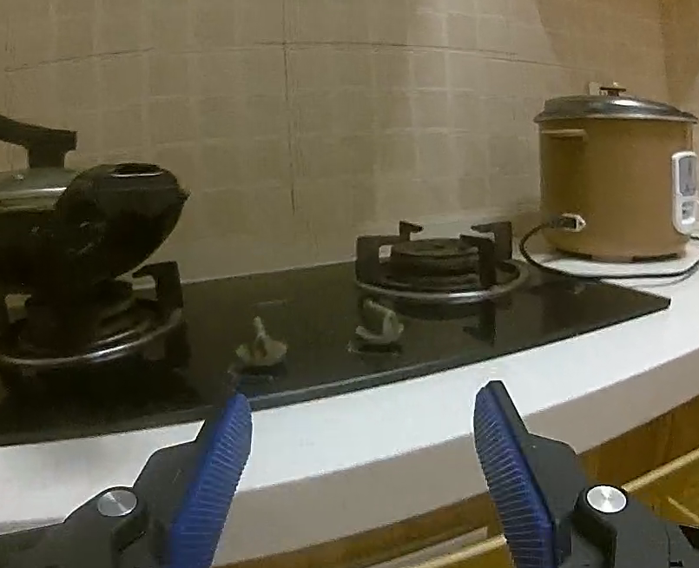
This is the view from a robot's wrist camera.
Operator: depth of the spot at (x=260, y=430)
Robot: The spot at (x=260, y=430) sits about 32.3 centimetres away.
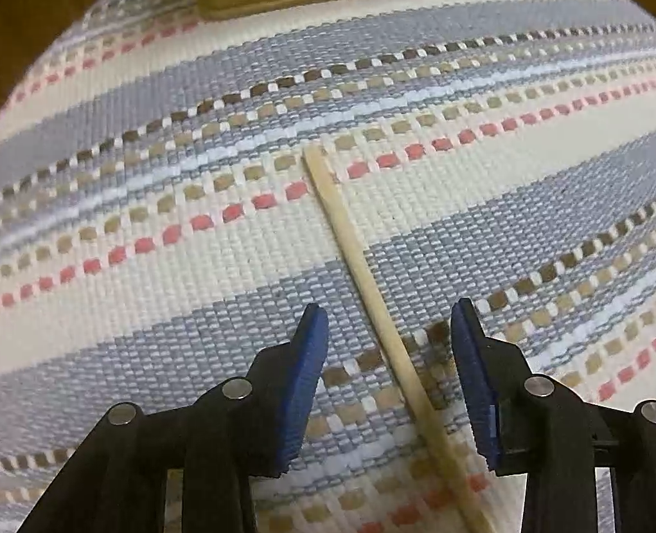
Operator: depth of the spot at (x=410, y=523)
Robot: The spot at (x=410, y=523) sits about 11.1 centimetres away.
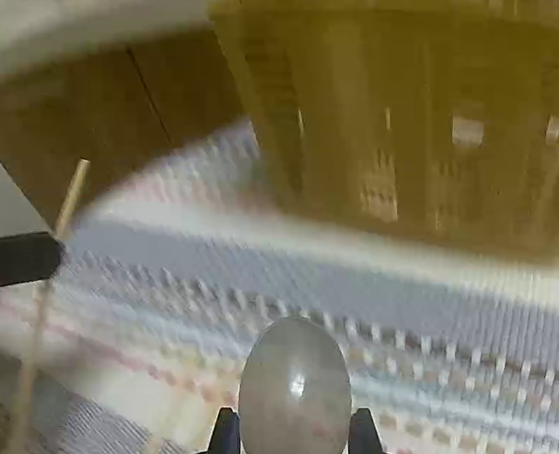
Operator: depth of the spot at (x=118, y=87)
Robot: The spot at (x=118, y=87) sits about 49.7 centimetres away.
